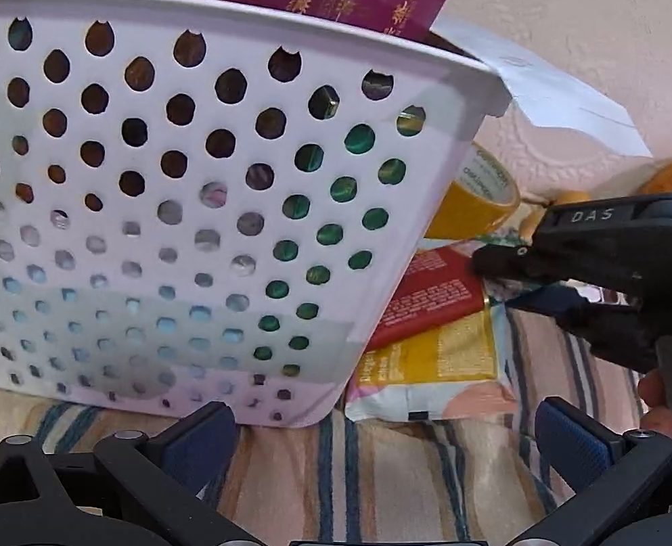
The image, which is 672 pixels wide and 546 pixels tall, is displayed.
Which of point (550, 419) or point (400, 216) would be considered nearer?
point (550, 419)

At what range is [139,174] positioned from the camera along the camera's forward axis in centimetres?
13.5

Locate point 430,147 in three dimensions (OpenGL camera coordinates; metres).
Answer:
(0.026, 0.035, -0.137)

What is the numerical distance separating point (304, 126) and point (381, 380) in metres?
0.163

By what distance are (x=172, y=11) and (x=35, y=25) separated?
0.125 feet

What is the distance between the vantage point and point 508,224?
1.395 ft

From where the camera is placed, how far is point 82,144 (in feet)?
0.411

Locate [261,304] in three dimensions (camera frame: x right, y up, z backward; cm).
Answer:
(-2.5, -1.1, -17.0)

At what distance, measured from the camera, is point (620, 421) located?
0.303m

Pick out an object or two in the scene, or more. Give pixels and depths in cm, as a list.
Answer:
- white perforated basket (95, 178): 13.4 cm

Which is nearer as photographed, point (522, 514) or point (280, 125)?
point (280, 125)

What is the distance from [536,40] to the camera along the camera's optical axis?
0.371 meters

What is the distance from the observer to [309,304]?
17.3 centimetres

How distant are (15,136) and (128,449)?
96 millimetres

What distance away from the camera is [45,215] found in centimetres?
13.8

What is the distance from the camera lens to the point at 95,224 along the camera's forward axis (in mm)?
143

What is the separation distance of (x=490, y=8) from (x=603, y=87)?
0.128 m

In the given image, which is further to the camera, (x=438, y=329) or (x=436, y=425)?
(x=438, y=329)
